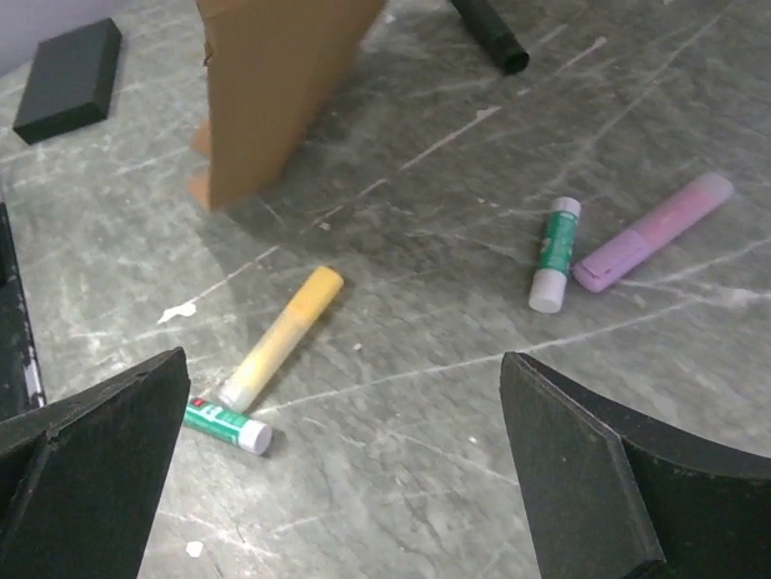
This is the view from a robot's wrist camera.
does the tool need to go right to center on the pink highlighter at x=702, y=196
yes
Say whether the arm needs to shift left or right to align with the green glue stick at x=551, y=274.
right
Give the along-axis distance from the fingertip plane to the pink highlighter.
around 19.4 cm
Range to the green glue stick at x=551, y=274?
around 34.1 cm
